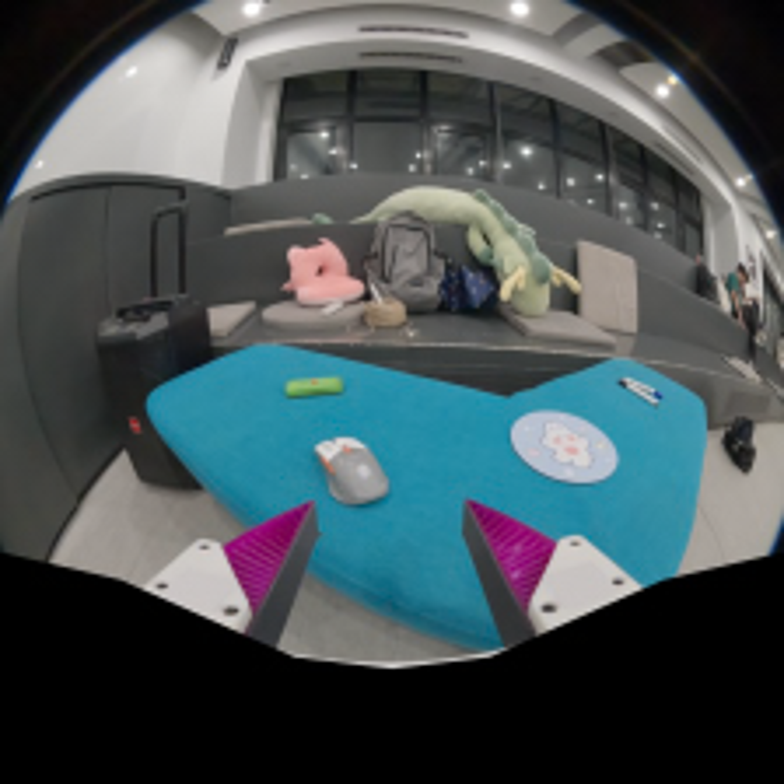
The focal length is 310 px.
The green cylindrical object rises 2 centimeters from the table.
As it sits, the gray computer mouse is 4 centimeters tall.
